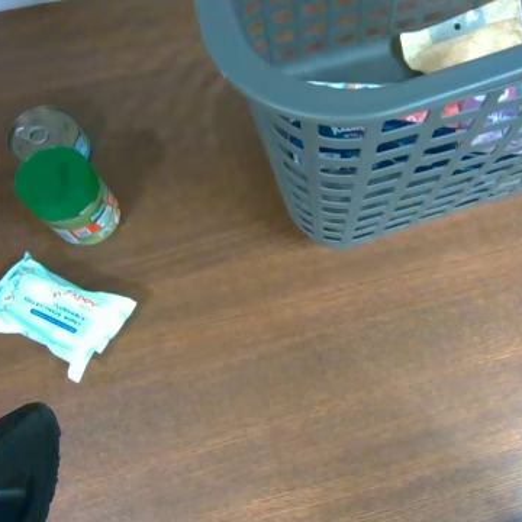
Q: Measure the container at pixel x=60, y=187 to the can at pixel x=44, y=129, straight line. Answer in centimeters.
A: ~12.4 centimetres.
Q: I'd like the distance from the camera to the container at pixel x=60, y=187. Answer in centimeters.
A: ~41.5 centimetres.
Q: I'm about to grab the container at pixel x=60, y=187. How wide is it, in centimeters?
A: ~6.1 centimetres.
